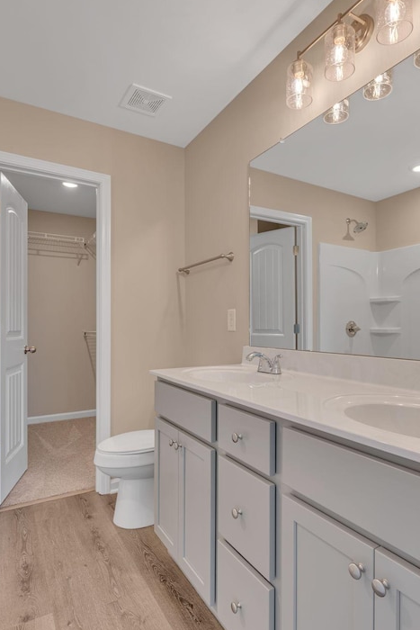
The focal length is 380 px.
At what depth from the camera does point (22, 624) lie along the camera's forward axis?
1384 millimetres

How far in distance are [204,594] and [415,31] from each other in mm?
2099

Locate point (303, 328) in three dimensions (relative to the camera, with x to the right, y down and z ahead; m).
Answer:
(0.43, 0.06, 1.73)

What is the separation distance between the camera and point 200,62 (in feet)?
6.62

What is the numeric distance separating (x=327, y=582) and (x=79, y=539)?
1.56 meters

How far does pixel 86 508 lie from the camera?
2.29m

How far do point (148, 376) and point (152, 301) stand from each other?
542 millimetres

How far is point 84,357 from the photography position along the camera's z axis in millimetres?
4658

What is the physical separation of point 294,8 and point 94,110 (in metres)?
1.32

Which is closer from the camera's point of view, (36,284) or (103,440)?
(103,440)

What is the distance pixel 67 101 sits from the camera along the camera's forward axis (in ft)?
7.74

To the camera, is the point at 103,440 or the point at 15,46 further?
the point at 103,440

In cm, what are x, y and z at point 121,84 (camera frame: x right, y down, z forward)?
(-48, -127, 220)

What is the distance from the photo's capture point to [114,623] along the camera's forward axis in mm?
1371

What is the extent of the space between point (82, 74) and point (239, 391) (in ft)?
6.31

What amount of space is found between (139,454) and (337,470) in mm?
1420

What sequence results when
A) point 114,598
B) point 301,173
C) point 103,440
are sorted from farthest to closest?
1. point 103,440
2. point 301,173
3. point 114,598

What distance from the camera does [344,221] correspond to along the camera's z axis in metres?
1.56

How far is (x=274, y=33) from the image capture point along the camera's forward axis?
5.94ft

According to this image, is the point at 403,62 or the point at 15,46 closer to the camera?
the point at 403,62

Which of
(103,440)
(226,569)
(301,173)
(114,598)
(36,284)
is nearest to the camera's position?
(226,569)

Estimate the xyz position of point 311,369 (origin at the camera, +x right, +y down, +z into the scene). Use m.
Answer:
(0.45, 0.25, 1.67)

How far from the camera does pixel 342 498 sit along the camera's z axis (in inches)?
31.6
